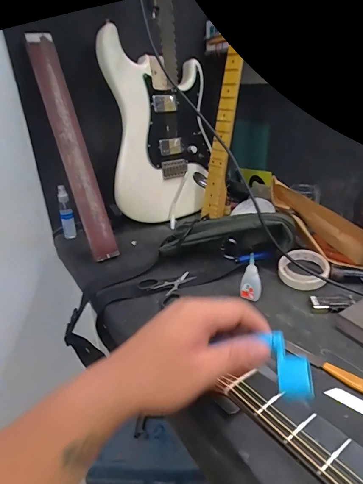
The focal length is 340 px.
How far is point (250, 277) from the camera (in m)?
0.567
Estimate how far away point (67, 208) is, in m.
0.789
